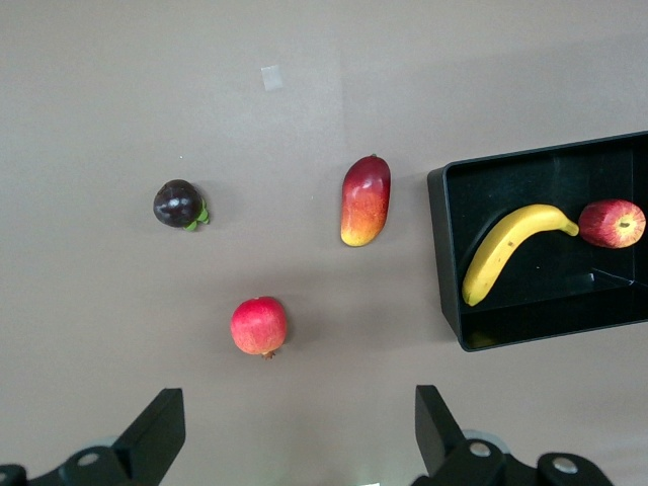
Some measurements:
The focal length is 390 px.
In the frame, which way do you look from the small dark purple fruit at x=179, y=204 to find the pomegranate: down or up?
down
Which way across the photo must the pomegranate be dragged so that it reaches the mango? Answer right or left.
right
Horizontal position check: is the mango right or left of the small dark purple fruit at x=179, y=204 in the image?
right
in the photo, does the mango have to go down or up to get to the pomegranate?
down
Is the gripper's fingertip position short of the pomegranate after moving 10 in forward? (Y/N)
Y
